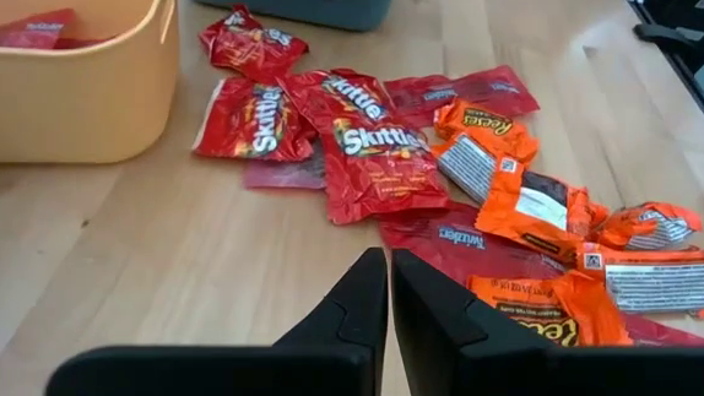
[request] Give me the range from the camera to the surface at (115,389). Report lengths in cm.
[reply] Approximately 3.5 centimeters
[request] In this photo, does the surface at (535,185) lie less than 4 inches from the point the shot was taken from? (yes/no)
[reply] No
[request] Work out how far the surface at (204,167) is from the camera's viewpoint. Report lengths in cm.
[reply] Approximately 23.0 centimeters
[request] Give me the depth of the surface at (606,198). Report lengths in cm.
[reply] Approximately 25.9 centimeters
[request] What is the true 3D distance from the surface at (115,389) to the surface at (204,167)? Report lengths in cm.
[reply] Approximately 20.9 centimeters
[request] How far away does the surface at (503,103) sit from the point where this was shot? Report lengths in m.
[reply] Approximately 0.299 meters
